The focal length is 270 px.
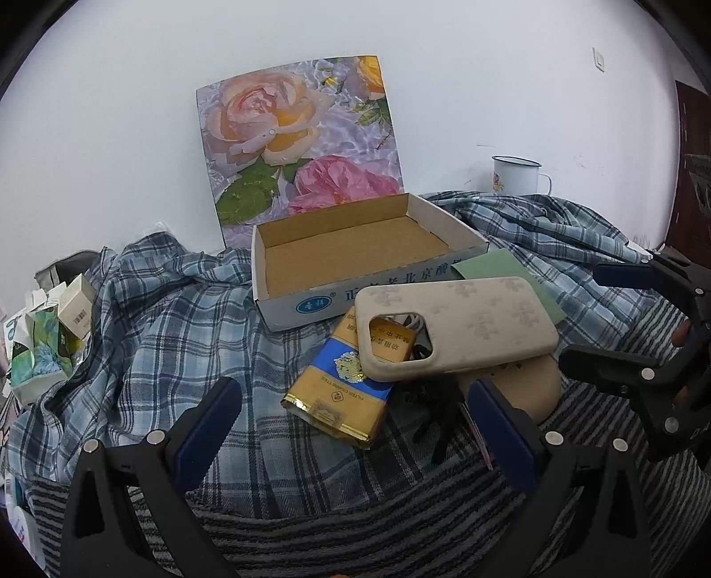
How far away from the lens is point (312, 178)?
373 mm

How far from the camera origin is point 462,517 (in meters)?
0.094

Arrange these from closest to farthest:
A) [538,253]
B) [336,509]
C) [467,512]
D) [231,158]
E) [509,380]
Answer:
[467,512] → [336,509] → [509,380] → [538,253] → [231,158]

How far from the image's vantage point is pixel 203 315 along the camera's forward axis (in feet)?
0.896

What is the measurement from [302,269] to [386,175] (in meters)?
0.209

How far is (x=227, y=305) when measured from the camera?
0.284m

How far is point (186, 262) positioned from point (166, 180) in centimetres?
17.7

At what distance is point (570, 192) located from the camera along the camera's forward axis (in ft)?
2.060

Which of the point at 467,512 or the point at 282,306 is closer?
the point at 467,512

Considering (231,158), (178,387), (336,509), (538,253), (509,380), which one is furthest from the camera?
(231,158)

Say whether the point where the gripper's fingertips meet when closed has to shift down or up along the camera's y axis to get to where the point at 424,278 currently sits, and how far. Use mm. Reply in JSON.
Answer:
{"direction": "up", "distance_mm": 55}

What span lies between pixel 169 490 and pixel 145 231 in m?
0.492

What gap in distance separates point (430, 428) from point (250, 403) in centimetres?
12.6

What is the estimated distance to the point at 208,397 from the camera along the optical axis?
3.30 inches

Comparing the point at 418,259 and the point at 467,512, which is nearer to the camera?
the point at 467,512

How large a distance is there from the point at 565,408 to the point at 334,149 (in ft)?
1.355

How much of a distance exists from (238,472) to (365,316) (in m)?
0.132

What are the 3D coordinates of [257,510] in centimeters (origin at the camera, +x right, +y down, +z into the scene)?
(-5.6, 12.1, 11.5)

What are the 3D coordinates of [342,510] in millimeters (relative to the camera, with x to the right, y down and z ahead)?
(-7, 111, 113)

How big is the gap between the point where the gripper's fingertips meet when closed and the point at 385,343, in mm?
45

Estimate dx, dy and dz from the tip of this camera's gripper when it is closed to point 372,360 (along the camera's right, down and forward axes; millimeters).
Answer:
(10, -1, 20)

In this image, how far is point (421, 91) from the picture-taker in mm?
391

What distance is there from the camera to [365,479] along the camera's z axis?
0.132 metres

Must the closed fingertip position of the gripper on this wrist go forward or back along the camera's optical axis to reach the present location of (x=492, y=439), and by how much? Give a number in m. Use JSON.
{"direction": "back", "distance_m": 0.048}

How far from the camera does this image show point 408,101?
397mm

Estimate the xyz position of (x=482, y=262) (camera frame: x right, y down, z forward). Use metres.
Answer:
(0.112, -0.033, 0.222)

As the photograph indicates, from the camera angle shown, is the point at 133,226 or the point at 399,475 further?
the point at 133,226
